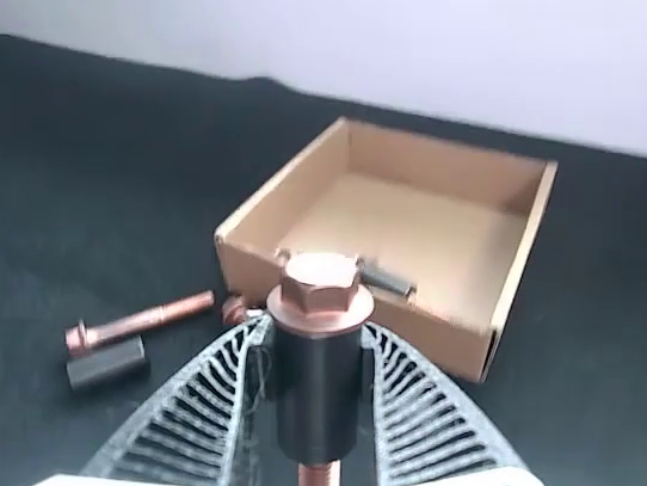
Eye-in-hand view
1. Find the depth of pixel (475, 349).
26.0 cm
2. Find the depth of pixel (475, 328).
25.6 cm
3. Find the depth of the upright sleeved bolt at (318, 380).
11.7 cm
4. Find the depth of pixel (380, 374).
11.1 cm
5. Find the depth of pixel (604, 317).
31.3 cm
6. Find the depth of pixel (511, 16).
44.3 cm
